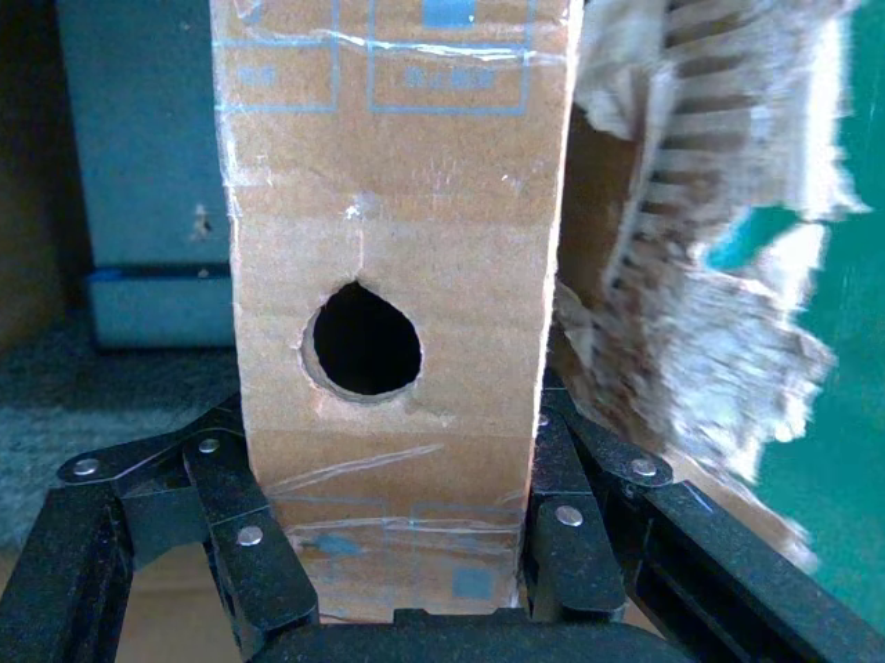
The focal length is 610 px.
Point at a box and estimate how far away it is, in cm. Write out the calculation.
Position in the image: (432, 221)
Edge pixels: (235, 310), (549, 310)
Apparent span = 549 - 235 = 314 px
True span ≈ 4.3 cm
Depth = focal length · true span / apparent span = 610 · 4.3 / 314 = 8.4 cm
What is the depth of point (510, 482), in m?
0.092
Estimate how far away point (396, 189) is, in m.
0.078
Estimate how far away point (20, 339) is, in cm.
38.4
